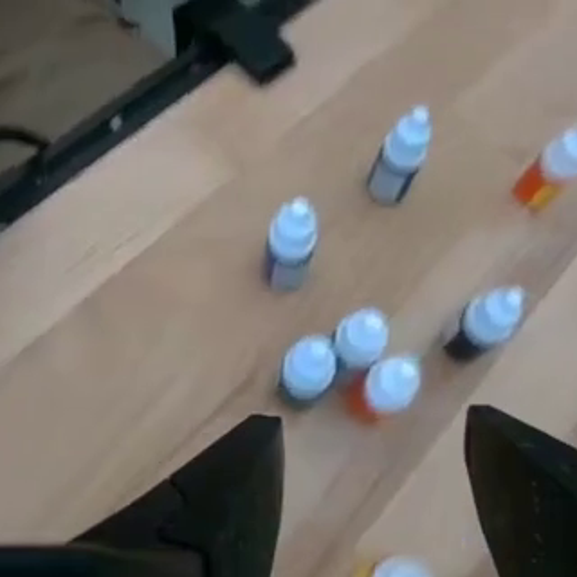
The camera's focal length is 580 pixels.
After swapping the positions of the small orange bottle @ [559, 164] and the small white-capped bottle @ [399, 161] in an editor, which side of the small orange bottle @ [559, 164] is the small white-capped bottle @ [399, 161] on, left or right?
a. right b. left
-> a. right
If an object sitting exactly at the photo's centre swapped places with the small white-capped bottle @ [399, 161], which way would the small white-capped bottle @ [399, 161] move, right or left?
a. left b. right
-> a. left
